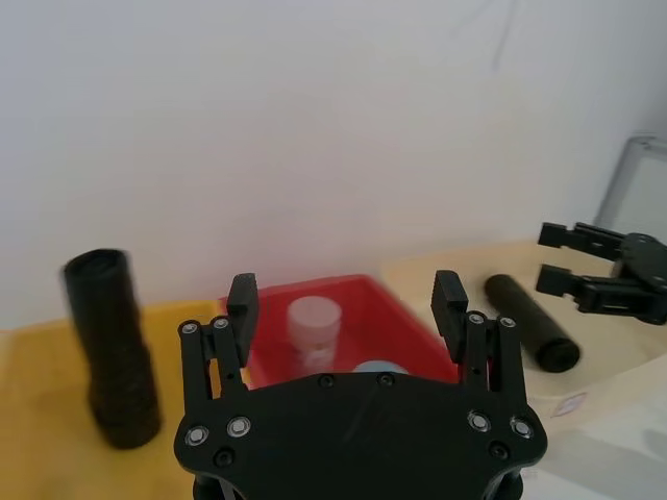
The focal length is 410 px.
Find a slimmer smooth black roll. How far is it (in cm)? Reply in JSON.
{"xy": [530, 323], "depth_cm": 52.0}
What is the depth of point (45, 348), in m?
0.380
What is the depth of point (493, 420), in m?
0.111
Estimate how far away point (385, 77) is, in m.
0.463
